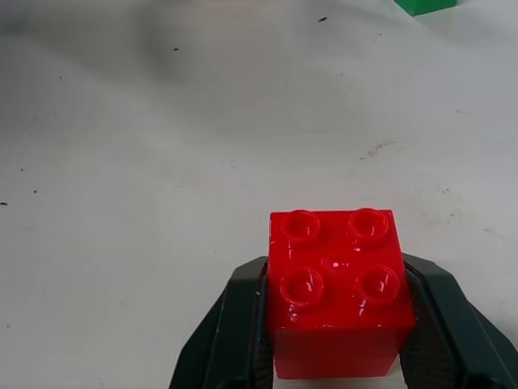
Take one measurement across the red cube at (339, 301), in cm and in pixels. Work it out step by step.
Actual size ≈ 4.1 cm
Endpoints: (337, 211), (342, 376)
Apparent size = √((342 - 337)² + (376 - 211)²) = 165 px
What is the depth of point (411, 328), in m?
0.07
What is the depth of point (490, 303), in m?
0.11
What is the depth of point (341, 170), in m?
0.14
